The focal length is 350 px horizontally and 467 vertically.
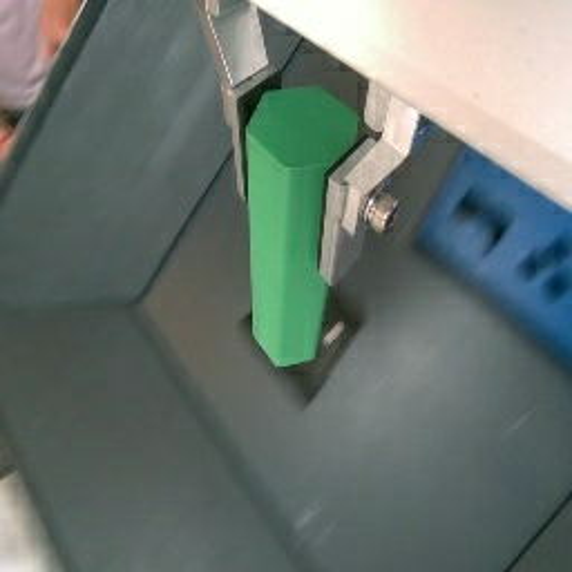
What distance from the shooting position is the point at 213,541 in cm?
42.9

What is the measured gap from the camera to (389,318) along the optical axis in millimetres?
438

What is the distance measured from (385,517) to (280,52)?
484mm

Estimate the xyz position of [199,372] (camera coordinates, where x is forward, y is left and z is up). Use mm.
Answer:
(515, 118, -96)

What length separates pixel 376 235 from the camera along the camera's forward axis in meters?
0.449

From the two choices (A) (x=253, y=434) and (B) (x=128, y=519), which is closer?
(B) (x=128, y=519)

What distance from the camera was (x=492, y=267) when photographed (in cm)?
36.2

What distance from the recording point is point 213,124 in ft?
1.629

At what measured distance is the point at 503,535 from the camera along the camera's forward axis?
1.266ft

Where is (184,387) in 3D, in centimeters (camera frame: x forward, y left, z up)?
(51.7, 14.1, -11.3)

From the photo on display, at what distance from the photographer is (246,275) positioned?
0.502 meters

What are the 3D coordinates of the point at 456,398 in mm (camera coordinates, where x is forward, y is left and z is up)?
(409, -209, -100)

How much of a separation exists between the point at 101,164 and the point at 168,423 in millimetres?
285

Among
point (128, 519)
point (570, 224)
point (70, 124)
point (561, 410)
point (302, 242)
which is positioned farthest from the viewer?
point (70, 124)

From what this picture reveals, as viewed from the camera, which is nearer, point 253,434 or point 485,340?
point 485,340

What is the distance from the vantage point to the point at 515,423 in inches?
15.33

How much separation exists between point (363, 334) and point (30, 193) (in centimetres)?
46.7

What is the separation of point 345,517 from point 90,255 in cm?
44.8

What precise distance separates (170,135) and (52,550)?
0.409 meters

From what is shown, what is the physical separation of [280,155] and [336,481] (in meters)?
0.402

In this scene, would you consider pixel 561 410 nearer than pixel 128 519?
Yes

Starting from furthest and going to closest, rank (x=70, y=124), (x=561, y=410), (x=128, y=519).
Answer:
(x=70, y=124) → (x=128, y=519) → (x=561, y=410)

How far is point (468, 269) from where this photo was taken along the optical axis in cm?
36.9
